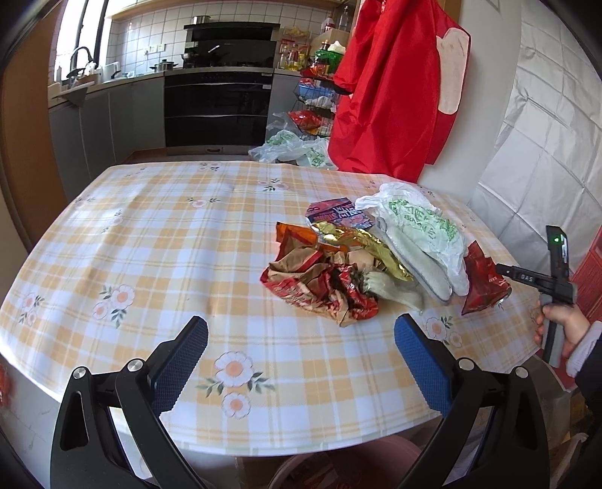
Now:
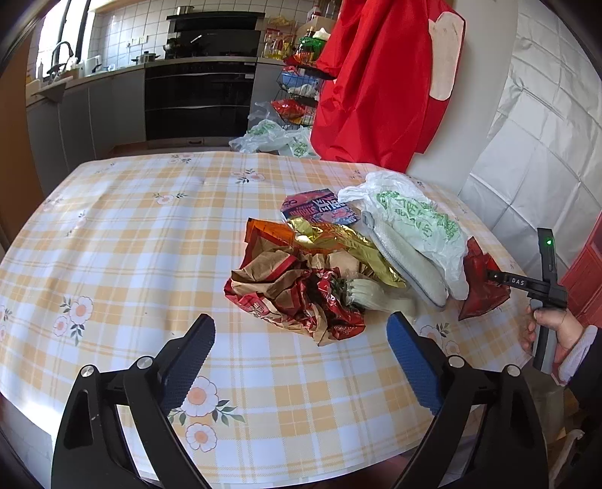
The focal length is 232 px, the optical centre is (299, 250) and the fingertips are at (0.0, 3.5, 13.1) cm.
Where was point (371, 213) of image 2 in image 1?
[384, 218]
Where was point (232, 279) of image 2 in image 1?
[269, 269]
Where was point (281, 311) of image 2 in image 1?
[312, 292]
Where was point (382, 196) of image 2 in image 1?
[393, 204]
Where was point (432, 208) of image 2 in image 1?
[437, 214]
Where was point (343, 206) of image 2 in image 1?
[360, 213]
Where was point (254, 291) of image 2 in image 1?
[290, 277]
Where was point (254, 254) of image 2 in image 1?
[286, 250]
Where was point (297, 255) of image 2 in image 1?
[322, 252]
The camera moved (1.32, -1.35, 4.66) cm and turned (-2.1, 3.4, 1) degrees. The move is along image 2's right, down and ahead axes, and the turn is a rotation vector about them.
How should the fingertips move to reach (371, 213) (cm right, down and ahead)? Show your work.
Match in image 1: (384, 218)
Lens distortion: small
Without the rotation = (384, 218) rotated by (2.1, -3.4, -1) degrees = (369, 209)
Disparity in y = 209 − 213 = -4 px, too small to triangulate
Depth by eye ≈ 28.3 cm
Right of the camera ≈ 9.2 cm
Down from the camera ≈ -4.7 cm
From the fingertips = (right, down, depth) − fingertips = (9.2, -4.7, 28.3) − (0.0, 3.5, 13.1) = (9.2, -8.2, 15.2) cm
Is that point where the fingertips would close? no
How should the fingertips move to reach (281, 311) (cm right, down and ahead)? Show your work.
Match in image 1: (312, 292)
Lens distortion: small
Without the rotation = (312, 292) rotated by (2.1, -3.4, -1) degrees = (299, 283)
Disparity in y = 283 − 311 = -28 px
Pixels from centre = 283 − 250 = 33 px
Depth = (focal length × move down − pixels from centre × move ahead) / disparity = (232 × (-1.35) − 33 × 4.66) / (-28) = (-313.2 − 153.78) / (-28) = -466.98 / (-28) = 16.7 cm
Right of the camera = (x − centre x) × depth / focal length = (281 − 299) × 16.7 / 232 = -1.3 cm
Down from the camera = (y − centre y) × depth / focal length = (311 − 250) × 16.7 / 232 = 4.4 cm
From the fingertips = (right, down, depth) − fingertips = (-1.3, 4.4, 16.7) − (0.0, 3.5, 13.1) = (-1.3, 0.9, 3.6) cm
Is that point where the fingertips would close? no
